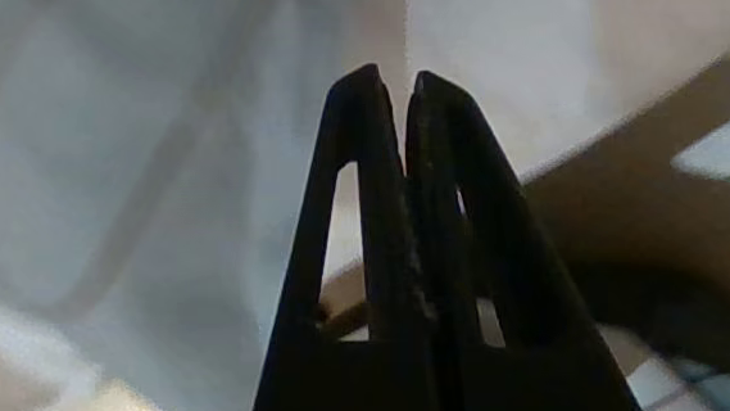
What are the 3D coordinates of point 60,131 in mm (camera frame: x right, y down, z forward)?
(-120, -29, 322)

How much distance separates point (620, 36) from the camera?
10.06 inches

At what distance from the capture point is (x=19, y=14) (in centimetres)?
30.1

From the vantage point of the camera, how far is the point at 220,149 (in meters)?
0.29

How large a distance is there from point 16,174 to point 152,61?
0.328 feet

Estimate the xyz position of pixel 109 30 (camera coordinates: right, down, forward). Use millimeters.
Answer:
(-91, -62, 288)

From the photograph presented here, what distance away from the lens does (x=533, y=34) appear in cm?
26.0

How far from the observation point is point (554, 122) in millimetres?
274

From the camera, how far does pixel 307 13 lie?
25.3cm

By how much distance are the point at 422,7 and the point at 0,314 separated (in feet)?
0.89

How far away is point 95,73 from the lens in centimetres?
30.1

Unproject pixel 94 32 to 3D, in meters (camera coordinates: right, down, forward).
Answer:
(-0.097, -0.062, 0.291)

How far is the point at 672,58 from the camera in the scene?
0.843ft

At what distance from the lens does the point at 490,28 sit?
0.26 meters

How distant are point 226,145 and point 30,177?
4.17 inches

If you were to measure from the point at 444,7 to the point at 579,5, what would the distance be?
0.04 m
